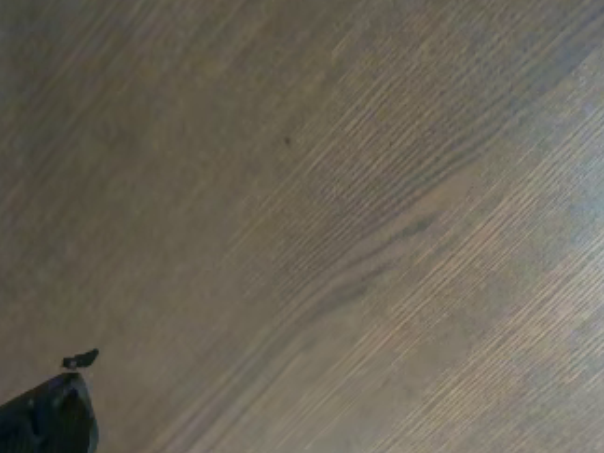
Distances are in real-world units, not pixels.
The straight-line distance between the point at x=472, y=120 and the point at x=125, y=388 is 253 millimeters.
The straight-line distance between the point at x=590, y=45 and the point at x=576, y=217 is 88 millimeters.
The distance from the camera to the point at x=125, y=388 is 379 millimeters.
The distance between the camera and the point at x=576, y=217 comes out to 300 millimeters.
